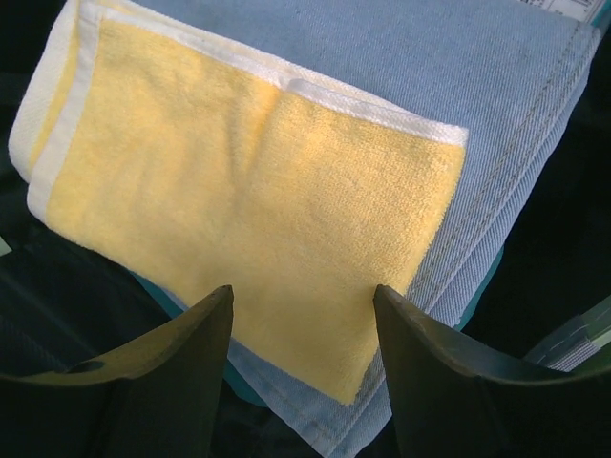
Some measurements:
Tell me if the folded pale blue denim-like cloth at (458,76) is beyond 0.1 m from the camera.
yes
